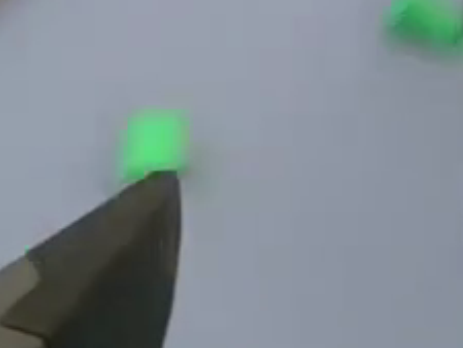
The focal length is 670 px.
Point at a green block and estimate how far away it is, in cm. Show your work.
Position in the image: (157, 138)
Opposite edges: (122, 146), (186, 146)
Span in pixels = 186 - 122 = 64 px
Actual span ~ 3.2 cm
Distance from the camera = focal length * actual span / span in pixels = 670 * 3.2 / 64 = 33.5 cm
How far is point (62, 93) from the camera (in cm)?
37.3
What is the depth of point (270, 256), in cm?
33.6
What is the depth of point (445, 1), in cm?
49.3
